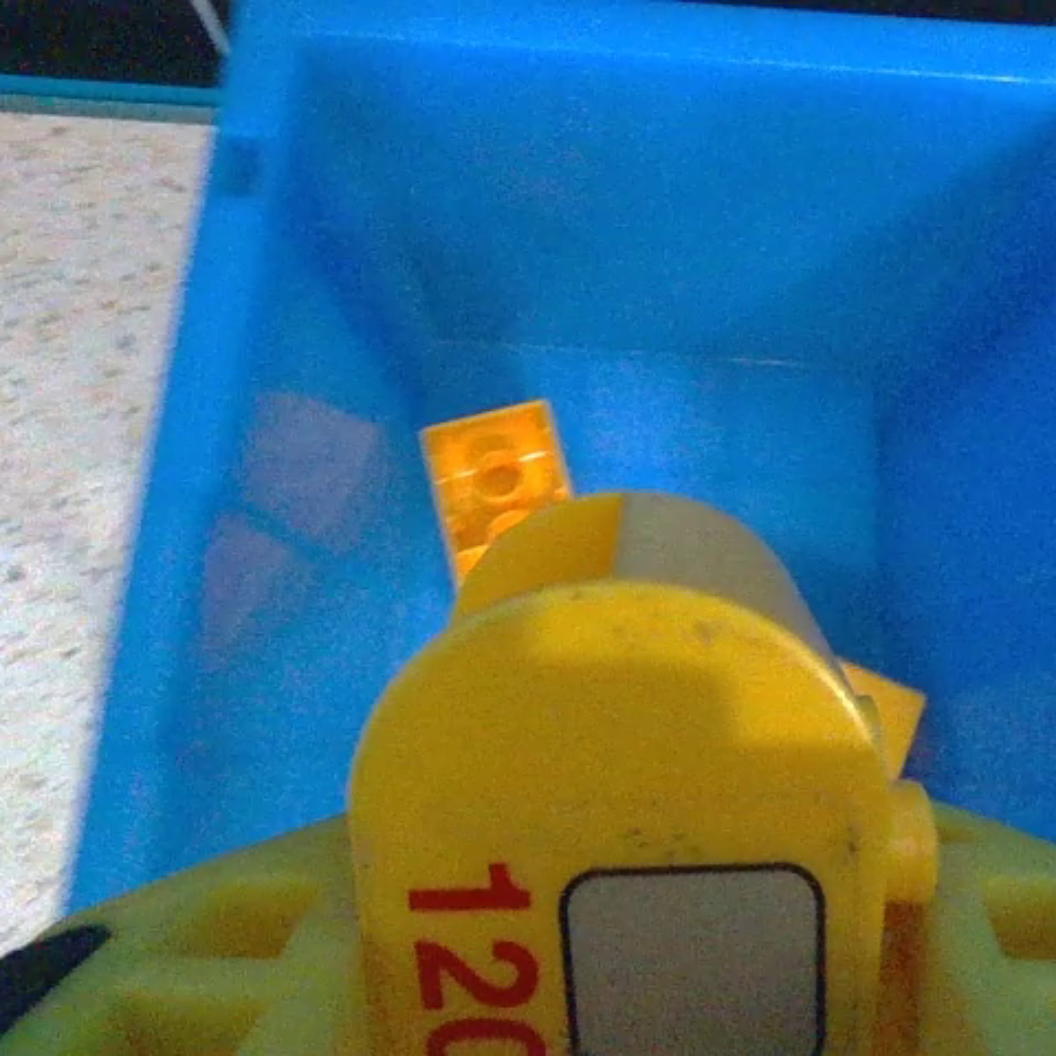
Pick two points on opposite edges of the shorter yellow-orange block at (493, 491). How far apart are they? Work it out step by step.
True span ~ 3.3 cm
Edges: (436, 505), (566, 474)
Span in pixels = sqrt((566 - 436)**2 + (505 - 474)**2) = 134 px
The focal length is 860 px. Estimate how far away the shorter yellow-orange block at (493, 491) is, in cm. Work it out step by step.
Distance = focal length * true span / span in pixels = 860 * 3.3 / 134 = 21.2 cm
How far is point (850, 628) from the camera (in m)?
0.23
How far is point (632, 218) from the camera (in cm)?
17.9
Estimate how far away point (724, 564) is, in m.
0.07
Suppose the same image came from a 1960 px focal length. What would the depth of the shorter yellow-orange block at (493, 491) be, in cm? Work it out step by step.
Distance = focal length * true span / span in pixels = 1960 * 3.3 / 134 = 48.3 cm
